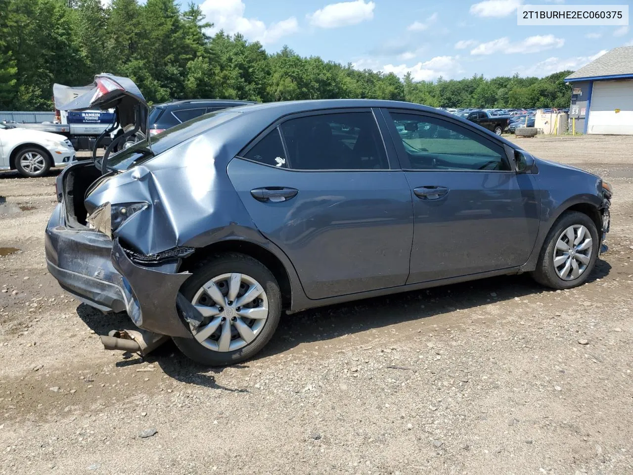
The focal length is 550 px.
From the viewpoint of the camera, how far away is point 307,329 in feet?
14.0

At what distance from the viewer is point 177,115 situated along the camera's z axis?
32.8 feet

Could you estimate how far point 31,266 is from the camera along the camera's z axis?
5711 millimetres

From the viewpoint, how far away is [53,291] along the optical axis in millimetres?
5023

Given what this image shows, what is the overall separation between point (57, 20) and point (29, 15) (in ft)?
9.54

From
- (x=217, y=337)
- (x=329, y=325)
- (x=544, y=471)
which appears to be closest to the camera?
(x=544, y=471)

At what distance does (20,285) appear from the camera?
5184mm

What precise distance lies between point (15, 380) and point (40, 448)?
34.0 inches

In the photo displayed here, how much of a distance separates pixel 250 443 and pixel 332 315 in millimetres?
1769

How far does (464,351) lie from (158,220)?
2.23 meters

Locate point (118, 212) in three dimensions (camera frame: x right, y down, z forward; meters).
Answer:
(-1.24, -0.16, 3.44)

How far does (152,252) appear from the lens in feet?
10.8

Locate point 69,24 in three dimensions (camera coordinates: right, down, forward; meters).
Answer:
(-19.28, -16.62, 42.94)

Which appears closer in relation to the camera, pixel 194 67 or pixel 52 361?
pixel 52 361

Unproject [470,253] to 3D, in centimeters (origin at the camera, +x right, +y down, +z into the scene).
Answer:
(122, 13, 438)

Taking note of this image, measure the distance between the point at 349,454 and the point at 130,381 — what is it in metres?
1.54

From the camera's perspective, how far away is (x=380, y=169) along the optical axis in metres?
4.01

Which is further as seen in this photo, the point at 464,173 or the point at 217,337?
the point at 464,173

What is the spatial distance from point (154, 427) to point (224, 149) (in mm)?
1730

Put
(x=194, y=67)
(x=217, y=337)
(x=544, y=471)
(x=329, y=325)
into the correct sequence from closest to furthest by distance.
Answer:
(x=544, y=471) → (x=217, y=337) → (x=329, y=325) → (x=194, y=67)

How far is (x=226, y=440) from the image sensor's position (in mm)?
2865

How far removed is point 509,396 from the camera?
3.24 m
